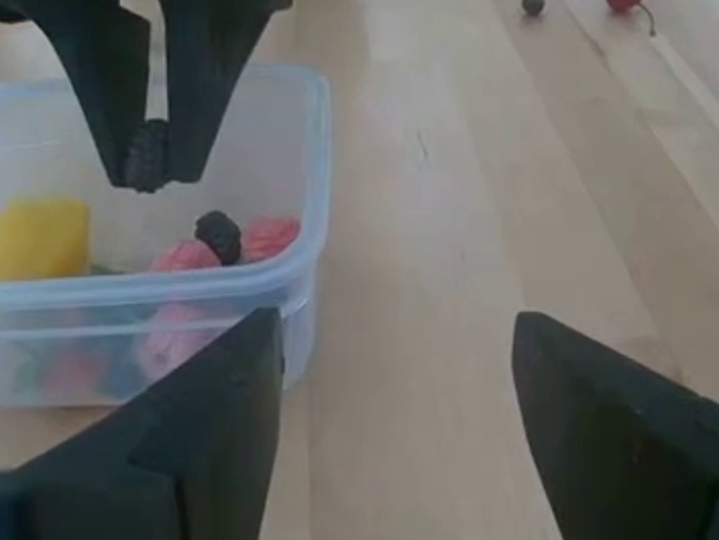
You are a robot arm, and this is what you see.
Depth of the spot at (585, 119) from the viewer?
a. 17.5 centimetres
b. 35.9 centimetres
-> b
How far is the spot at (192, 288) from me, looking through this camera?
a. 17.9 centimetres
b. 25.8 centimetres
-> a
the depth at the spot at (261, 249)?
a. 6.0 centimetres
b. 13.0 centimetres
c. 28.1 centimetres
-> c
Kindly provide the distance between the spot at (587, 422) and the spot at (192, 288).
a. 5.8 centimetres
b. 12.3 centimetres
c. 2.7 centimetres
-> b
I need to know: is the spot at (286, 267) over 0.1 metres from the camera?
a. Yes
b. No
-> a
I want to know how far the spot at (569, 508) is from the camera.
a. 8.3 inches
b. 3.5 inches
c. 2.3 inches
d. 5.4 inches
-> b
